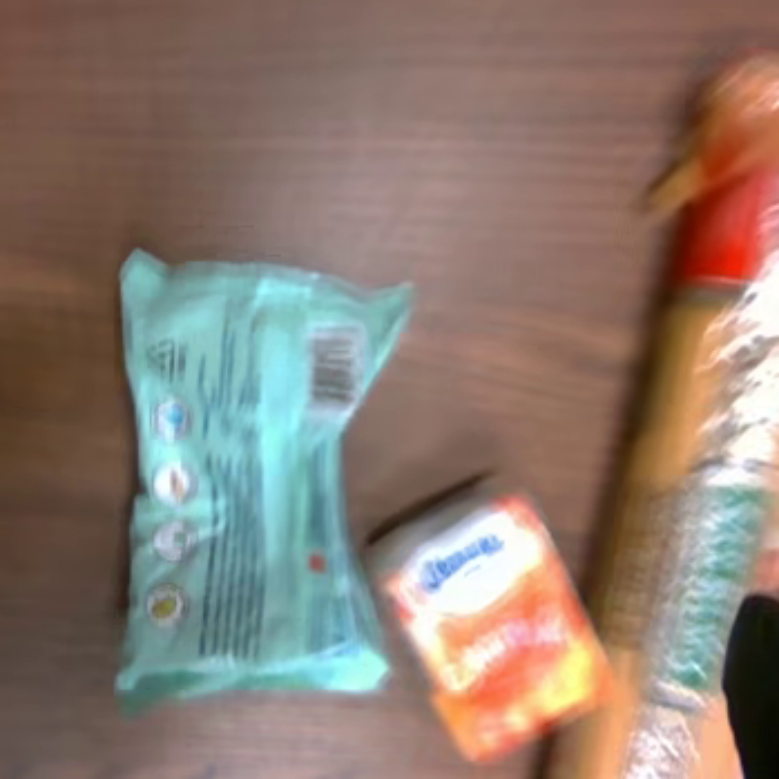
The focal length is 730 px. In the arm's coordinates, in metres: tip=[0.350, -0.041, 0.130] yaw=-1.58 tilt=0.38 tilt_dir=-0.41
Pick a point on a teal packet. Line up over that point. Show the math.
Teal packet: at (262, 342)
Where the gripper would land: (266, 457)
Offset right in the picture: about 0.000 m
Offset up in the picture: about 0.032 m
Picture right, in the arm's axes = (cos(yaw), sin(yaw)) = (cos(-1.58), sin(-1.58)) = (-0.009, -1.000)
Picture up, in the arm's axes = (-sin(yaw), cos(yaw)) = (1.000, -0.009)
Move = offset right * picture right + offset up * picture up = 0.000 * (-0.009, -1.000) + 0.032 * (1.000, -0.009) = (0.032, 0.000) m
Target = tip + move = (0.350, -0.041) + (0.032, 0.000) = (0.382, -0.041) m
Distance to move = sqrt(0.032^2 + 0.000^2) = 0.032 m
Lined up before moving (within 0.02 m)? 0.032 >= 0.02, so no
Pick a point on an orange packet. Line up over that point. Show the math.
Orange packet: at (474, 581)
Where the gripper would land: (266, 457)
Offset right in the picture: about 0.063 m
Offset up in the picture: about -0.040 m
Picture right, in the arm's axes = (cos(yaw), sin(yaw)) = (cos(-1.58), sin(-1.58)) = (-0.009, -1.000)
Picture up, in the arm's axes = (-sin(yaw), cos(yaw)) = (1.000, -0.009)
Move = offset right * picture right + offset up * picture up = 0.063 * (-0.009, -1.000) + (-0.040) * (1.000, -0.009) = (-0.041, -0.063) m
Target = tip + move = (0.350, -0.041) + (-0.041, -0.063) = (0.309, -0.104) m
Distance to move = sqrt((-0.041)^2 + (-0.063)^2) = 0.075 m
Lined up before moving (within 0.02 m)? 0.075 >= 0.02, so no
